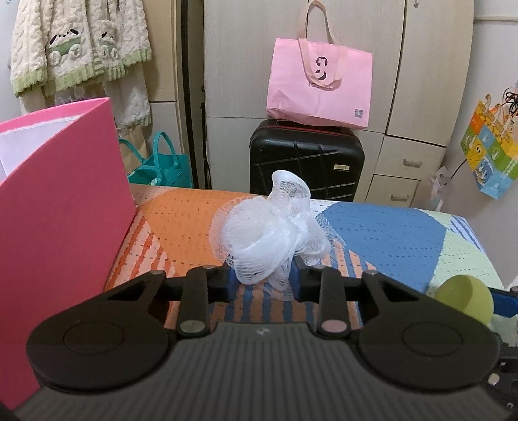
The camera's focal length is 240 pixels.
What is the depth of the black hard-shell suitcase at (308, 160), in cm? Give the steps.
Actual size ≈ 34.1 cm
Opposite edges: (250, 156), (363, 164)
Size in the image = √((363 − 250)² + (164 − 156)²) = 113 px
Depth = focal length × actual size ÷ size in the image = 240 × 34.1 ÷ 113 = 72.4 cm
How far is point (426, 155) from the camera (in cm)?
85.6
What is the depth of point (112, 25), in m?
0.559
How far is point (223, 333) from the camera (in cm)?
5.8
